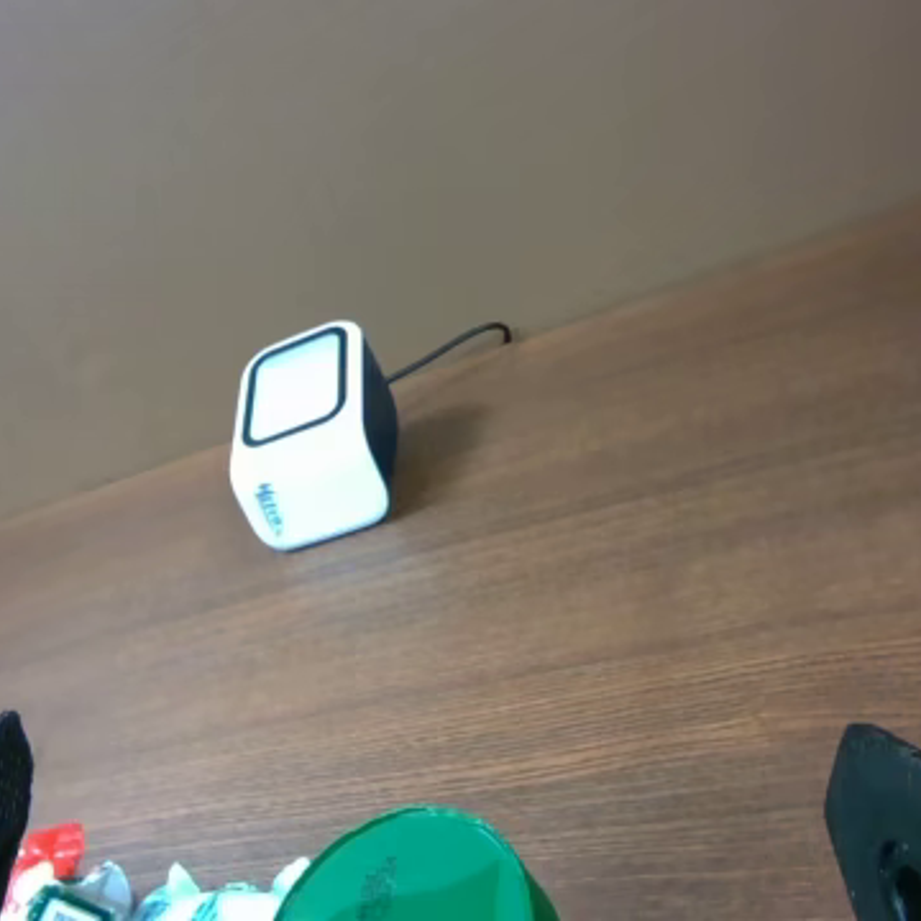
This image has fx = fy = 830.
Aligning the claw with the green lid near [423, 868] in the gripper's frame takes 0 inches left and 4 inches down.
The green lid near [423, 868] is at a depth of 7 inches.
